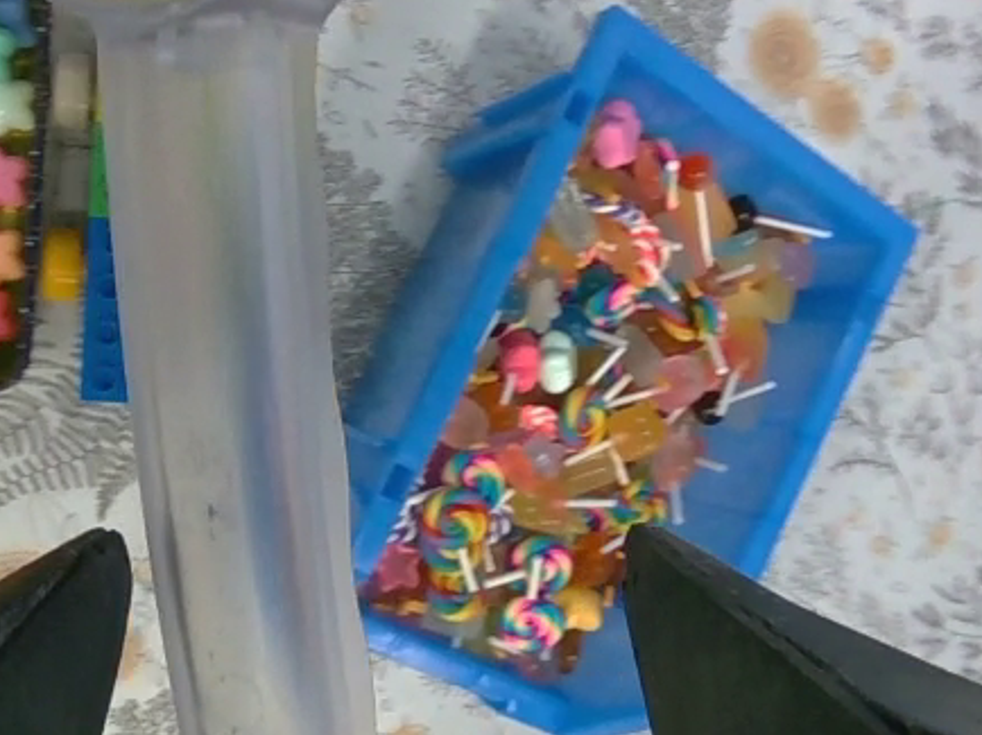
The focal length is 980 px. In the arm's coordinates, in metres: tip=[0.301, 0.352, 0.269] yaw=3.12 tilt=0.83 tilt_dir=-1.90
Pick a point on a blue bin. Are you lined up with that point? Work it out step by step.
Blue bin: pixel (412, 383)
Where the gripper would land if it went straight down: (178, 419)
Offset right in the image ≈ 0.071 m
Offset up in the image ≈ 0.017 m
Image right, in the arm's axes = (cos(yaw), sin(yaw)) = (cos(3.12), sin(3.12)) = (-1.000, 0.022)
Image up, in the arm's axes = (-sin(yaw), cos(yaw)) = (-0.022, -1.000)
Move = offset right * image right + offset up * image up = 0.071 * (-1.000, 0.022) + 0.017 * (-0.022, -1.000) = (-0.071, -0.015) m
Target = tip + move = (0.301, 0.352) + (-0.071, -0.015) = (0.230, 0.337) m
Distance to move = sqrt((-0.071)^2 + (-0.015)^2) = 0.073 m
Lined up (within 0.02 m)? 0.073 >= 0.02, so no
